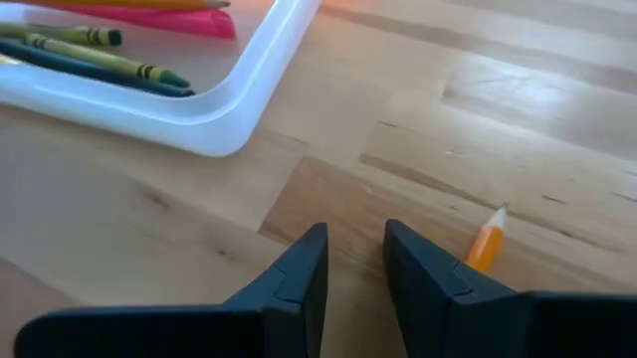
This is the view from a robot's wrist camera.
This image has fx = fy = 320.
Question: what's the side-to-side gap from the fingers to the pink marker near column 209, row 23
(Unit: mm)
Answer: Approximately 67 mm to the left.

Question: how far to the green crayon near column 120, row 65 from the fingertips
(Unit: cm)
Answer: About 12.2 cm straight-line.

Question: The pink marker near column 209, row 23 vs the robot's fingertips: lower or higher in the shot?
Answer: The pink marker near column 209, row 23 is higher in the shot.

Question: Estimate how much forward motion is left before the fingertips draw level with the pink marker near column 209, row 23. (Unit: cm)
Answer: Roughly 8.1 cm ahead of the tips.

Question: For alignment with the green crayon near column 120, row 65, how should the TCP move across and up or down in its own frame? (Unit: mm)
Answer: Move the gripper 98 mm to the left and 53 mm up.

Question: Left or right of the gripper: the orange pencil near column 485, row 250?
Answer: I'd say right.

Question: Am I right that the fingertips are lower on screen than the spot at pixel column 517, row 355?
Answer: No.

